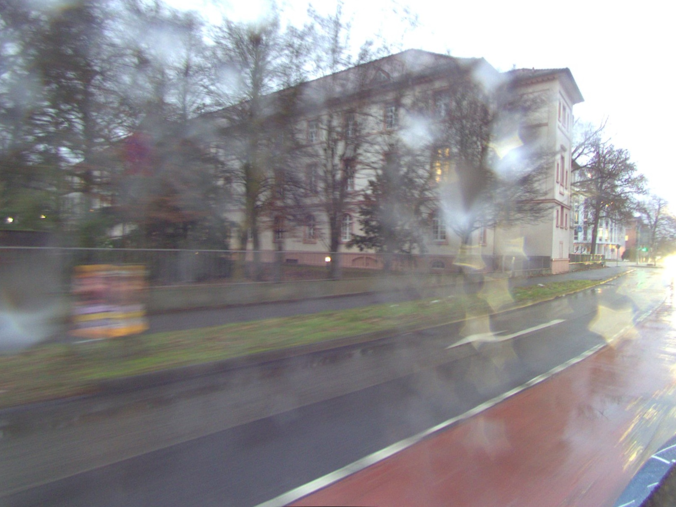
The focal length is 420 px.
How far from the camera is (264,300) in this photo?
10.8m

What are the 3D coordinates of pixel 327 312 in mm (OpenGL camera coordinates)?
(-235, -1256, -9259)

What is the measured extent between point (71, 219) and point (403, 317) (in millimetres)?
10304

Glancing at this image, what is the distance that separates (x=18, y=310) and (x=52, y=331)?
3.16ft

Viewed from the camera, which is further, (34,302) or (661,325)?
(661,325)

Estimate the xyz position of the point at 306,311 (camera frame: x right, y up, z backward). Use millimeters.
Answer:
(-739, -1274, -9652)

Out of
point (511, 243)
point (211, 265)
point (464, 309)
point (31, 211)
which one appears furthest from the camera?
point (511, 243)

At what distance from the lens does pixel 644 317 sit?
10312mm

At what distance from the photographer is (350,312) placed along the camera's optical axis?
31.2 feet

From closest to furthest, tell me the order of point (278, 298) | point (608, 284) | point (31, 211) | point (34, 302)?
point (34, 302) < point (278, 298) < point (31, 211) < point (608, 284)

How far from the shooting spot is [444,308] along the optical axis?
405 inches

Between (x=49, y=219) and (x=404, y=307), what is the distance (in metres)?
9.86

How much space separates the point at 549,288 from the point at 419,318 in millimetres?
9505

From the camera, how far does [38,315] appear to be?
7422mm

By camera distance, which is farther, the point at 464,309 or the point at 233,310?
the point at 464,309

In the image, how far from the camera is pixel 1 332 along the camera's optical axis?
6714mm

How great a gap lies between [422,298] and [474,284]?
6.44m

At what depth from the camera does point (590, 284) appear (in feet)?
66.0

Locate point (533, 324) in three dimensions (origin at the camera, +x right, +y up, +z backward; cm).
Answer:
(417, -145, -906)

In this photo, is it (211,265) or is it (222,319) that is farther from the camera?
(211,265)

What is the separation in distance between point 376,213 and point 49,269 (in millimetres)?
13629

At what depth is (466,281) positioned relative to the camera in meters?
18.2

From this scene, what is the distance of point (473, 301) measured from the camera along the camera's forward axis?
40.5 feet
